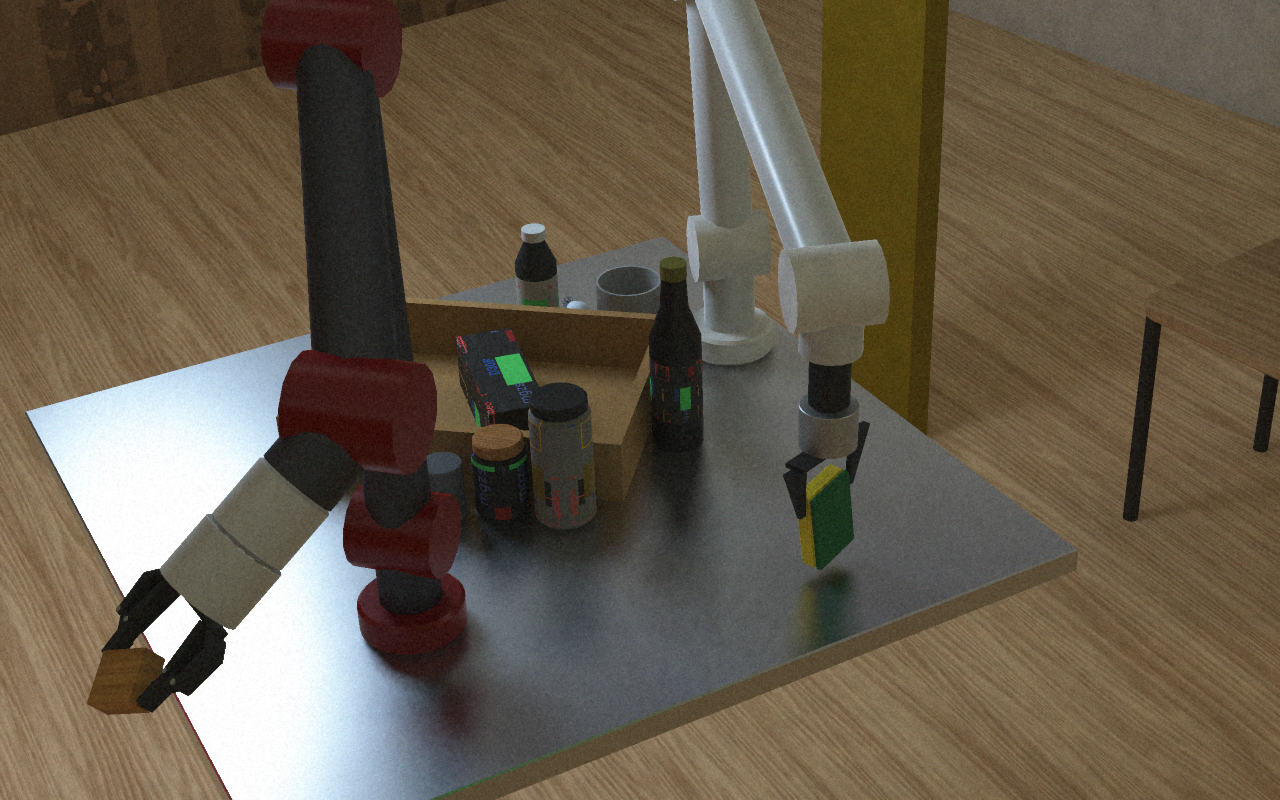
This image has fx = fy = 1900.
Which of the spot at pixel column 503, row 174 and the spot at pixel column 464, row 327 is the camera farther from?
Answer: The spot at pixel column 503, row 174 lies farther out.
The box at pixel column 495, row 378 and the spot at pixel column 331, row 250: which one is nearer to the camera?
Answer: The spot at pixel column 331, row 250 is in front.
Depth estimate for the bottle at pixel column 675, row 365, please.
Answer: Approximately 213 cm.
Give me the range from the camera to the jar at pixel column 500, row 472.
Answer: 205 cm, roughly.
